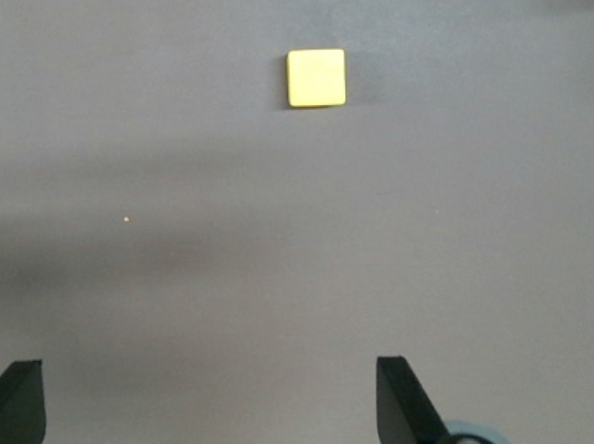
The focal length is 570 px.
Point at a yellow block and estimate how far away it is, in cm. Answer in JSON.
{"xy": [315, 78], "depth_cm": 50.4}
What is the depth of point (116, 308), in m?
0.593
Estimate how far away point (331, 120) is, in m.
0.556
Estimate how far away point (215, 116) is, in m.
0.561
